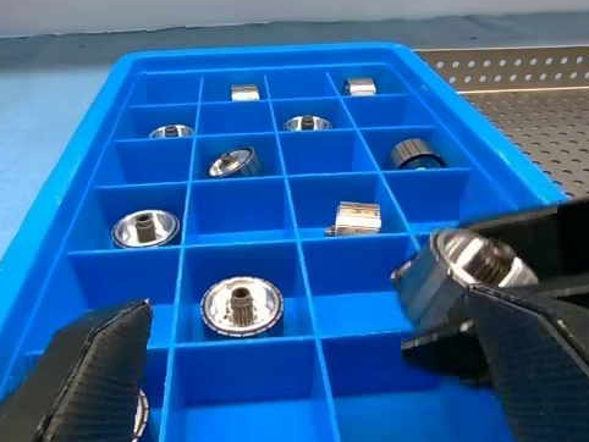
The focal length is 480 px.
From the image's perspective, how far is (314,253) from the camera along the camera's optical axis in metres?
0.217

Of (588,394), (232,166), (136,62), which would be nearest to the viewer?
(588,394)

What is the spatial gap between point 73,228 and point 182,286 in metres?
0.058

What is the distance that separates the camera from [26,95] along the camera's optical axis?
458 millimetres

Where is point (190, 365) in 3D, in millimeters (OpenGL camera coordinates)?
(-37, -52, -168)

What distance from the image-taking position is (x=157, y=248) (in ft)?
0.670

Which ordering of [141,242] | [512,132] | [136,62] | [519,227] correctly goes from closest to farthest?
1. [519,227]
2. [141,242]
3. [136,62]
4. [512,132]

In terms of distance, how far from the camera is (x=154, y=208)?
253 mm

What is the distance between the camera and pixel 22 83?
1.586ft

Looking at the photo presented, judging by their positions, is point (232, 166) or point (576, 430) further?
point (232, 166)

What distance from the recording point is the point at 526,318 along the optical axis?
84 mm

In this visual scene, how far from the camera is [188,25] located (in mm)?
644

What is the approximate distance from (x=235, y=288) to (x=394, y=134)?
16.3 cm

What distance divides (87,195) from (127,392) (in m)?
0.168

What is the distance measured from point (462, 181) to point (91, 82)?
38.6 centimetres

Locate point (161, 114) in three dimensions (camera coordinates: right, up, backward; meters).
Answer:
(-0.091, 0.073, -0.329)

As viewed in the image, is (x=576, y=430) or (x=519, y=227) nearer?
(x=576, y=430)

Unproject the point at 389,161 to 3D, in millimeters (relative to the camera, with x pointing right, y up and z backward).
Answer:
(56, 35, -296)

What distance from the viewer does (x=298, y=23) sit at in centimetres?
65.1

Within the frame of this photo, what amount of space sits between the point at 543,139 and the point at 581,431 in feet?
1.235

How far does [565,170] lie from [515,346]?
31.4 cm

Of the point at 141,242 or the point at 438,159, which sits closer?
the point at 141,242

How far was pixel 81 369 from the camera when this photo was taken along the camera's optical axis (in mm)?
68
